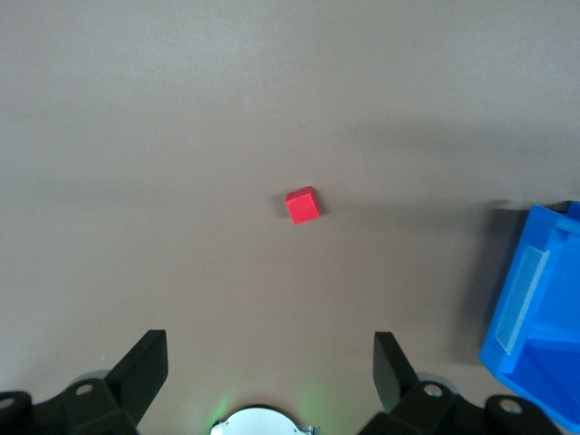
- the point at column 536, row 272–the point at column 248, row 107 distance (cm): 40.6
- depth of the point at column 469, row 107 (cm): 42.1
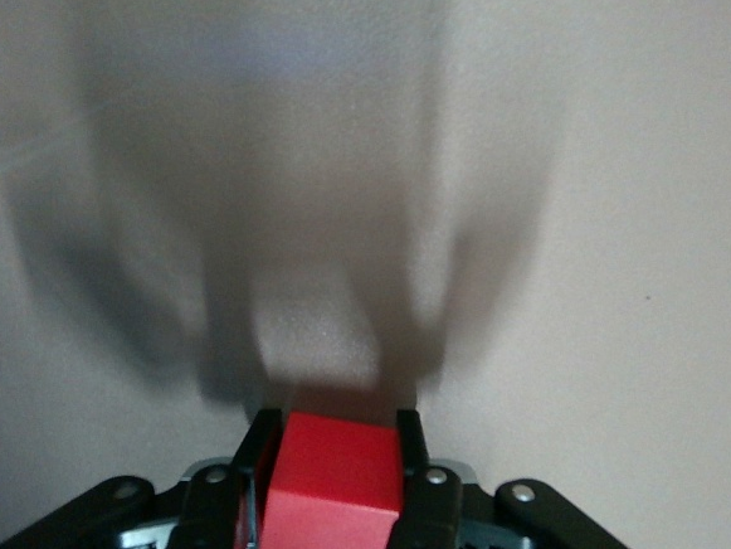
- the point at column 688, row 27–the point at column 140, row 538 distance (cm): 16.8
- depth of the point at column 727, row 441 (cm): 16.4
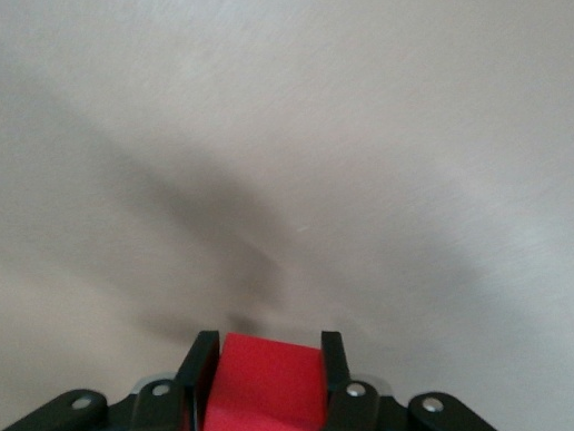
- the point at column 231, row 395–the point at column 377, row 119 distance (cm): 10.7
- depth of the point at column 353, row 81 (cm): 15.6
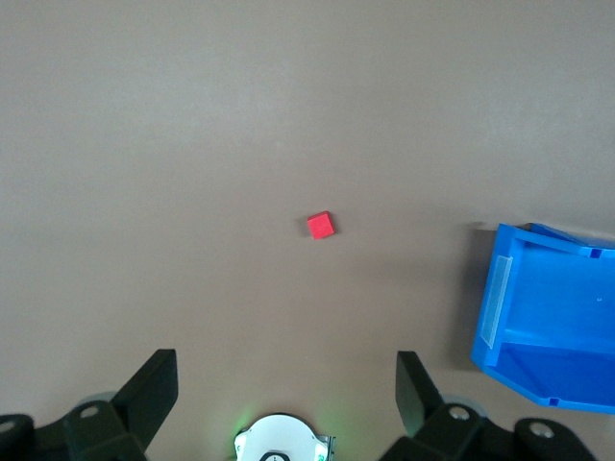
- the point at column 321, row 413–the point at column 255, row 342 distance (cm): 19.6
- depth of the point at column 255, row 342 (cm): 70.4
